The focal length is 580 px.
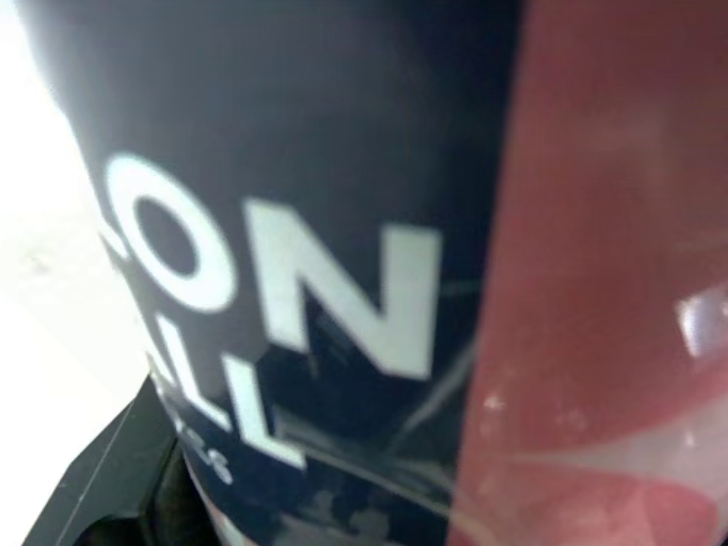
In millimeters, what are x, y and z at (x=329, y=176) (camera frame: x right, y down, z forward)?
(-2, -6, 38)

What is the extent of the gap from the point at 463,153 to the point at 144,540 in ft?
0.170

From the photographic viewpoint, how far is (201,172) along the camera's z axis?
0.138 feet

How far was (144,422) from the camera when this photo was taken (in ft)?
0.224

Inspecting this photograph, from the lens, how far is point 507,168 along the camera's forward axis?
36 millimetres

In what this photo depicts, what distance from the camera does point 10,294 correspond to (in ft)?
0.532

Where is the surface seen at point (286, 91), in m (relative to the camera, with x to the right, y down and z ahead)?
(-0.005, -0.011, 0.036)

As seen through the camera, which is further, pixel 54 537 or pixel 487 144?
pixel 54 537

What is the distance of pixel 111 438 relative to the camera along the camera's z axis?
66 millimetres

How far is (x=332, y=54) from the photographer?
1.35 inches

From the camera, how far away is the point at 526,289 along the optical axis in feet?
0.131

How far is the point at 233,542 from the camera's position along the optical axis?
2.49 inches

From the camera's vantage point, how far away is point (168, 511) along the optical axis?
6.2 centimetres

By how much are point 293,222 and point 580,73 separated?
0.83 inches

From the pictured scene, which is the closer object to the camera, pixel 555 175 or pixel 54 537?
pixel 555 175

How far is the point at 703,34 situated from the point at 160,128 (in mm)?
36

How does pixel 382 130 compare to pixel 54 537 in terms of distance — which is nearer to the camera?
pixel 382 130

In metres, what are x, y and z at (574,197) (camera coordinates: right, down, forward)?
(0.014, -0.005, 0.037)
